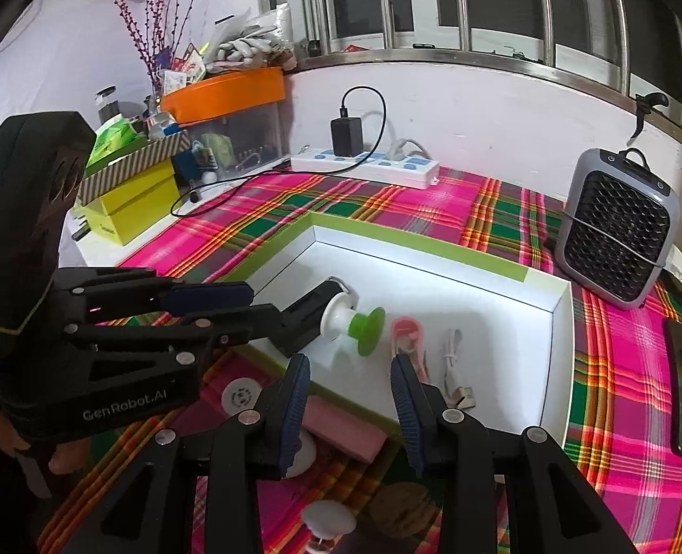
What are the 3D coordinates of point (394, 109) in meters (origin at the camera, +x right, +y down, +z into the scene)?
(0.095, -0.308, 0.451)

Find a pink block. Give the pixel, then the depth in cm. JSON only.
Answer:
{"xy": [345, 427], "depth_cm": 12.7}

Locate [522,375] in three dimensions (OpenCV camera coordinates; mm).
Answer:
(120, 64, 153)

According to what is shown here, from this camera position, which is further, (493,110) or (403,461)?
(493,110)

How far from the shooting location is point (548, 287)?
17.7 cm

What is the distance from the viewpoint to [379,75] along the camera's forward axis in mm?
422

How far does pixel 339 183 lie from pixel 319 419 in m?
0.37

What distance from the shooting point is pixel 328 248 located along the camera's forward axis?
0.28 metres

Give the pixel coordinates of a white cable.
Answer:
(452,351)

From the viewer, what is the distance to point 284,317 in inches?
7.52

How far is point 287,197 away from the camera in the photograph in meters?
0.40

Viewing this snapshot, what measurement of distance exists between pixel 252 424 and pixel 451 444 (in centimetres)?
5.8

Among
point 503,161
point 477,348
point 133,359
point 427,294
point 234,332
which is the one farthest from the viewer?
point 503,161

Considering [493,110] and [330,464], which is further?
[493,110]

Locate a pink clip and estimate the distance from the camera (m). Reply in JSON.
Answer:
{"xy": [408, 335], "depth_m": 0.173}

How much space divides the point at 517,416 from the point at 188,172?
2.225ft

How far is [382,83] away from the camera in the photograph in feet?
1.41

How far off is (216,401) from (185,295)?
0.250ft

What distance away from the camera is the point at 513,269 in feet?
0.62

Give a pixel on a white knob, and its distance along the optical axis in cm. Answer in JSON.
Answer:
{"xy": [327, 523], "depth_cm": 9.0}

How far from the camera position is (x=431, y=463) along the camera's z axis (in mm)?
62

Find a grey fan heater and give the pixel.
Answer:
(619,244)
